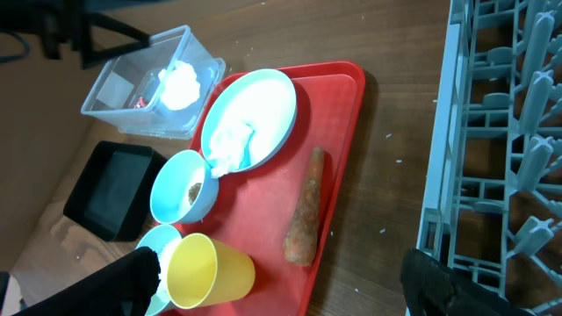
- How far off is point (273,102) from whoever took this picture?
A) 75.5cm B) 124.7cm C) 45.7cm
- C
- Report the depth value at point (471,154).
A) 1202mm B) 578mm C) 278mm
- C
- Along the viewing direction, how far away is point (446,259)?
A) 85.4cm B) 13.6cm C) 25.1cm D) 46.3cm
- C
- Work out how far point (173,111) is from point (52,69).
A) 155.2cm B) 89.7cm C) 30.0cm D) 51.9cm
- D
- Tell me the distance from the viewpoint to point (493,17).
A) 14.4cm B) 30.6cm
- B
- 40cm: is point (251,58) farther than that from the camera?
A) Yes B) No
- A
